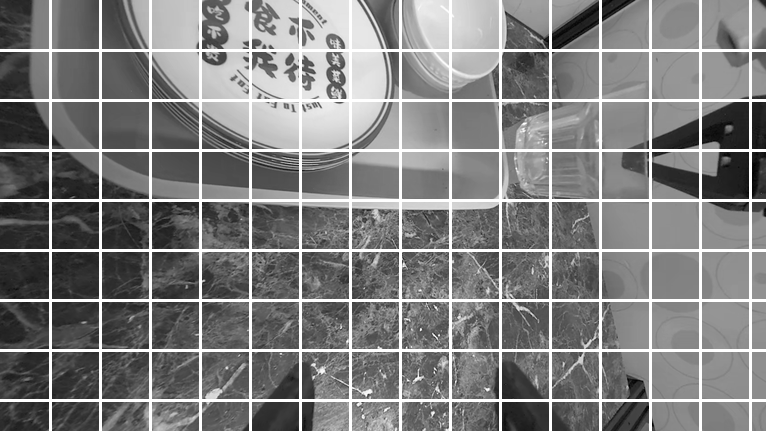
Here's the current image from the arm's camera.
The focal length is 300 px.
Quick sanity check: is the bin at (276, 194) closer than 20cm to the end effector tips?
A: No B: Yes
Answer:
B
